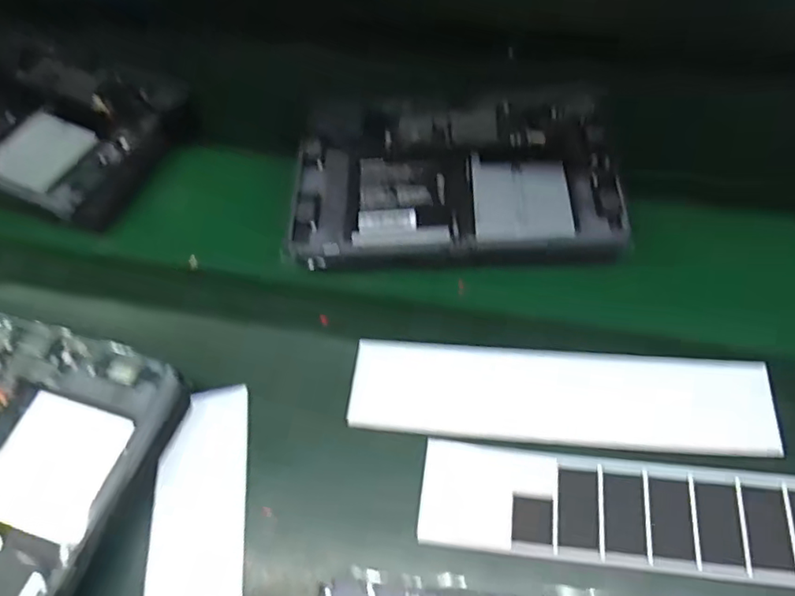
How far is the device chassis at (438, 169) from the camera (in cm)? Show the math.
Edge pixels: (292, 194), (621, 178)
Actual span: about 26.7 cm
Apparent span = sqrt((621 - 292)^2 + (194 - 178)^2) = 329 px
Focal length: about 600 px
Distance = focal length * actual span / apparent span = 600 * 26.7 / 329 = 48.7 cm
